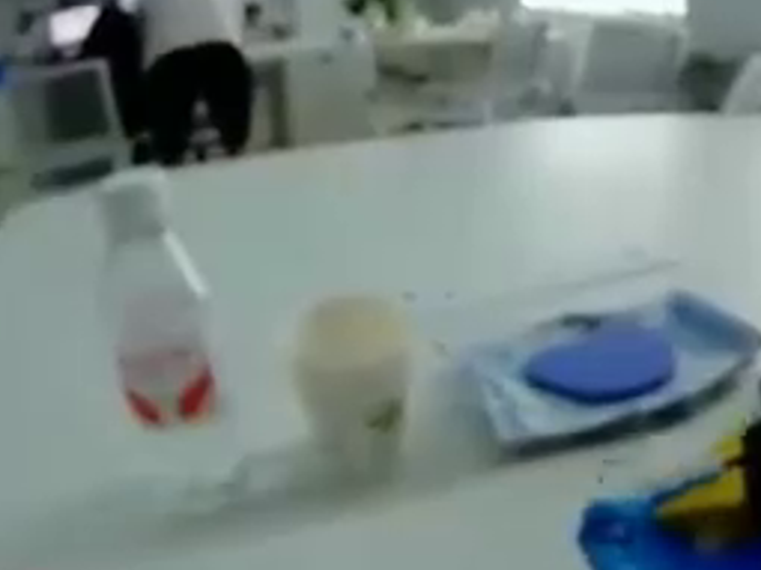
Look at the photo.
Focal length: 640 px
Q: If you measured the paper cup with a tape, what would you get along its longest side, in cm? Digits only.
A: 9.6
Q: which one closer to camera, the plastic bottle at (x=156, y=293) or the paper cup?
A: plastic bottle
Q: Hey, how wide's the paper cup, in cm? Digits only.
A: 5.3
